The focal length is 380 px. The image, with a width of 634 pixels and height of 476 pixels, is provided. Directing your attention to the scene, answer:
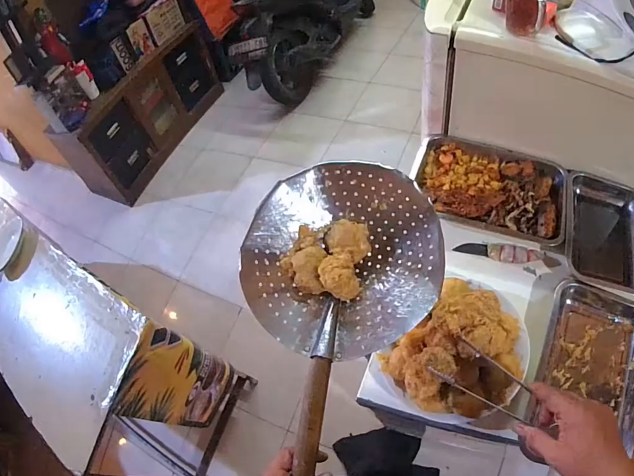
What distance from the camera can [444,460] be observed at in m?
1.08

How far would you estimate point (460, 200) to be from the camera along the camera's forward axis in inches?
24.93

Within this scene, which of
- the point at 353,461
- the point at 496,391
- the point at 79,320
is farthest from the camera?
the point at 353,461

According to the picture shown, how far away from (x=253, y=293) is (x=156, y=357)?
0.59 meters

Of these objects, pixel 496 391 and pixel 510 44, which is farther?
pixel 510 44

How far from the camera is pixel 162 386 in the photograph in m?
0.93

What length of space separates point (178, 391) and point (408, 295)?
33.00 inches

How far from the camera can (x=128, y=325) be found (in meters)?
0.86

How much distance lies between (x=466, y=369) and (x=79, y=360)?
957 millimetres

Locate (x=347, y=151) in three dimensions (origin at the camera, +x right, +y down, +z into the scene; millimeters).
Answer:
(147, -434, 1879)

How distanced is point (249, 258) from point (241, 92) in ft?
7.29

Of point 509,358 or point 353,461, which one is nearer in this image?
point 509,358

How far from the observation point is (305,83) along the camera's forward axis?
2.18 meters

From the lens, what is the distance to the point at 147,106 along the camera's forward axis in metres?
1.91

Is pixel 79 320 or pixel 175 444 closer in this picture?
pixel 79 320

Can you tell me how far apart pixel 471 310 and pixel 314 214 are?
0.24 meters

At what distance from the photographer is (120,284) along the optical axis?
1.75 m

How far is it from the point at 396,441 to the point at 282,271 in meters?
0.97

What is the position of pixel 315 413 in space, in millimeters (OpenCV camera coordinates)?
(-7, 189, 381)

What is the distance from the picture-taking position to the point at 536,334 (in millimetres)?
489

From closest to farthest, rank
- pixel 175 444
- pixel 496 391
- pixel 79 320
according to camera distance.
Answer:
1. pixel 496 391
2. pixel 79 320
3. pixel 175 444

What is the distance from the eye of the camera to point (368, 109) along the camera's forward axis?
2.05 meters

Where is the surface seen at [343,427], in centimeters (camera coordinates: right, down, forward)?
(7.5, 66.7, 122.0)
